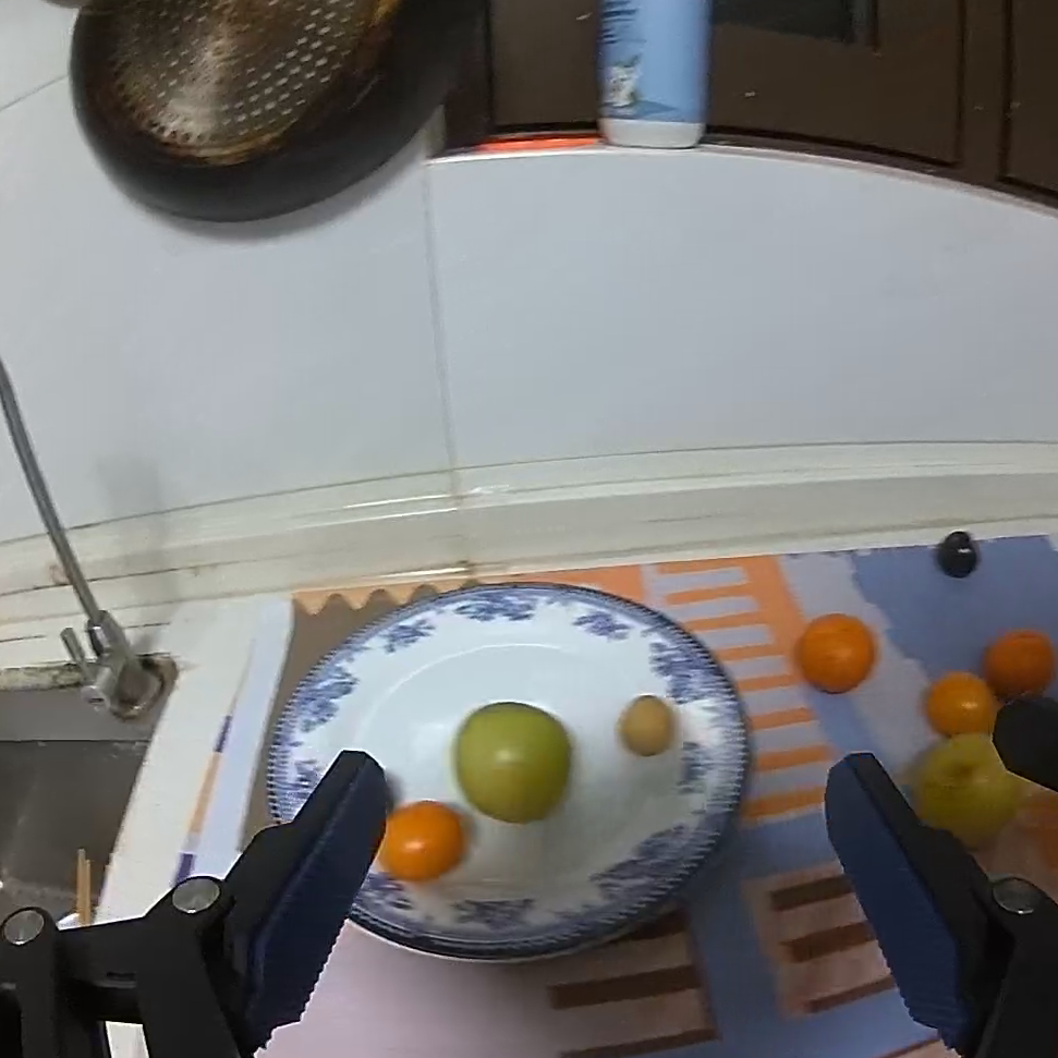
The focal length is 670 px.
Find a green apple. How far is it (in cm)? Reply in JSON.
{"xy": [513, 750], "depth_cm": 24.3}
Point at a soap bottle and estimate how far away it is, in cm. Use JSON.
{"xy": [670, 90], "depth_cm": 28.7}
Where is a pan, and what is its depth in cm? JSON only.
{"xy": [271, 106], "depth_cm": 21.9}
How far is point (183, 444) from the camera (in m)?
0.35
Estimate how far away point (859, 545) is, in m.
0.43
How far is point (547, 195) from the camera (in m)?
0.31
